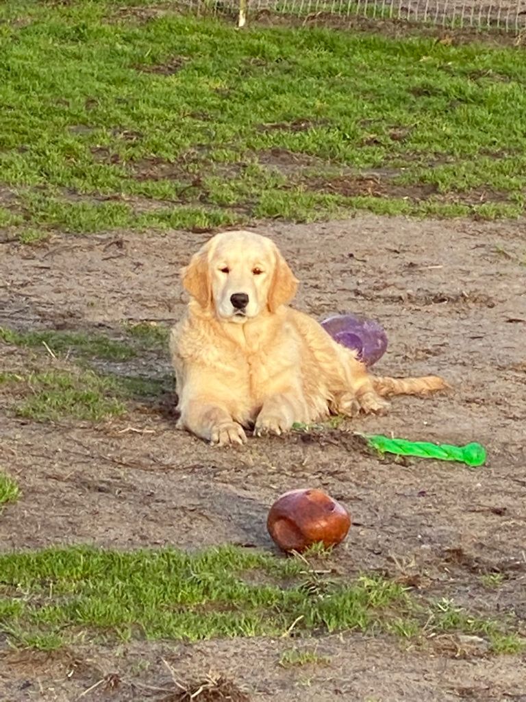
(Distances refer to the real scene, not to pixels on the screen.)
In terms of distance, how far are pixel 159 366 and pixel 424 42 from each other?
31.2 ft

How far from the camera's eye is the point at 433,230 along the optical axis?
11.2m

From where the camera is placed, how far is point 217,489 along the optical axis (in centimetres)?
580

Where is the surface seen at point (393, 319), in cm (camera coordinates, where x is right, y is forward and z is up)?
(76, 904, 18)

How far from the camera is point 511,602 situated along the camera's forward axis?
4.70m

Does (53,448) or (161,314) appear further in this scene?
(161,314)

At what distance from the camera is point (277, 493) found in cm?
582

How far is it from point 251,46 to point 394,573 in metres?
12.0

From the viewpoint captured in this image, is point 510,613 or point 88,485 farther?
point 88,485

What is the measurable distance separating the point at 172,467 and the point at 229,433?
41 centimetres

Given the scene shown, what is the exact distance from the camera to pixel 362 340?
776 centimetres

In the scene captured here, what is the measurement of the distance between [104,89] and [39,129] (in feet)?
4.97

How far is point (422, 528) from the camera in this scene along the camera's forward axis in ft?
17.9

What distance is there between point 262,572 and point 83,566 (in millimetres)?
562

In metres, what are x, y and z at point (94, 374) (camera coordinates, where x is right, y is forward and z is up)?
(-0.83, 7.55, -0.12)

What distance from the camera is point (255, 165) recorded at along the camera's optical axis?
1268 centimetres

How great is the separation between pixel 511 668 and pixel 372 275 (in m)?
6.08

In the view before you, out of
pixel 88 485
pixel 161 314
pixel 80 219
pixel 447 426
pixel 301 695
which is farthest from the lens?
pixel 80 219

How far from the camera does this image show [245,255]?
6867 mm

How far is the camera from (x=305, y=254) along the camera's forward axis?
10445mm

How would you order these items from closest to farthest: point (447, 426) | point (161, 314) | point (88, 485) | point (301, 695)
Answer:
point (301, 695), point (88, 485), point (447, 426), point (161, 314)

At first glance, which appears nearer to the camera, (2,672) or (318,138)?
(2,672)

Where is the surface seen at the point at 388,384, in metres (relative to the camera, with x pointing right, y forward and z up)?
(0.61, 7.54, -0.17)
